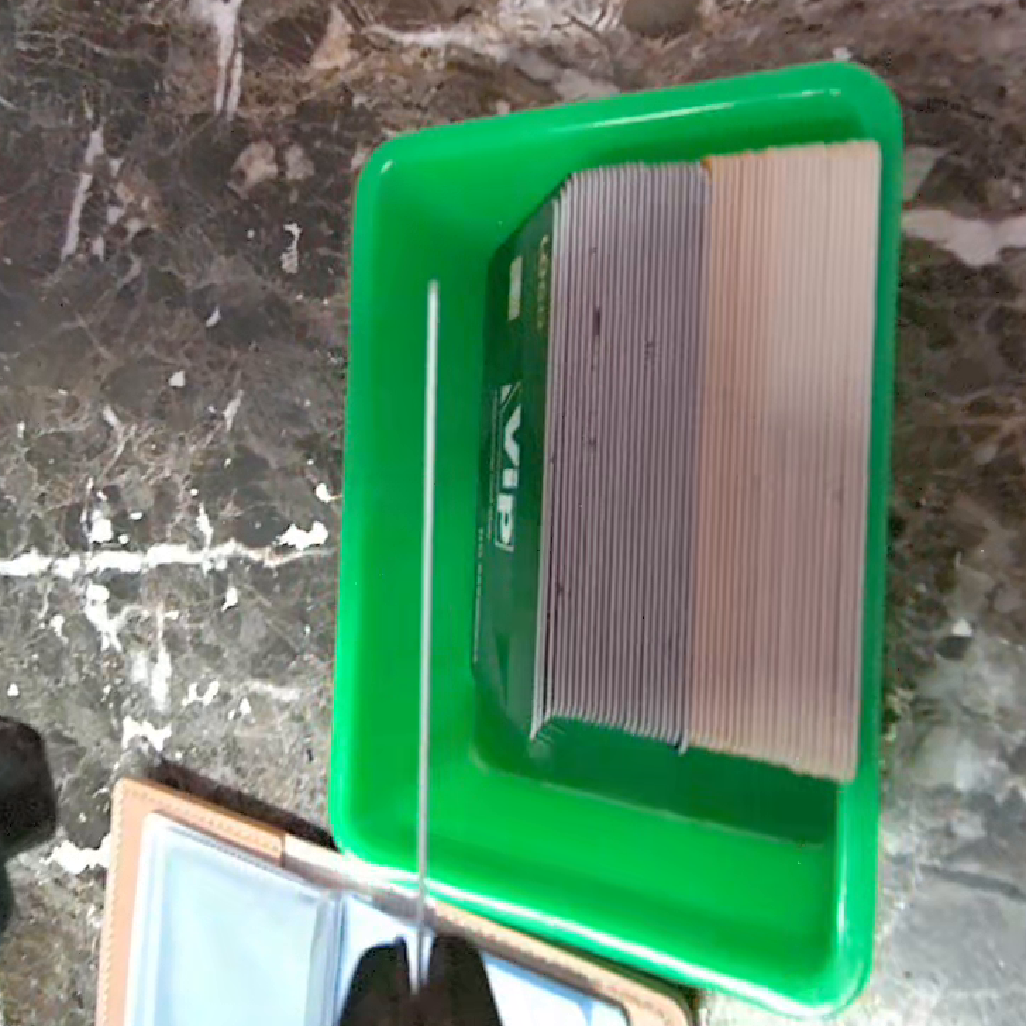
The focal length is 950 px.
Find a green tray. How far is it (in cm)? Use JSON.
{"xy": [687, 861], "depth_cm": 17.2}
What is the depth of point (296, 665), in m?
0.242
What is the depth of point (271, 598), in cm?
24.7
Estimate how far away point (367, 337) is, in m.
0.186
